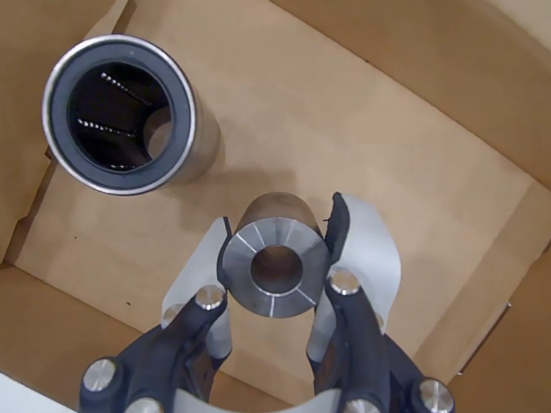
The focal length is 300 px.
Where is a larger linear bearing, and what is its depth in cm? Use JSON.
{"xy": [119, 116], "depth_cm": 12.9}
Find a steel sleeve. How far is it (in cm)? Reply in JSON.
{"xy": [276, 268], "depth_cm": 10.8}
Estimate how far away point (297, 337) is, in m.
0.183
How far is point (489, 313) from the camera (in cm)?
18.3
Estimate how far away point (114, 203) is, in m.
0.165
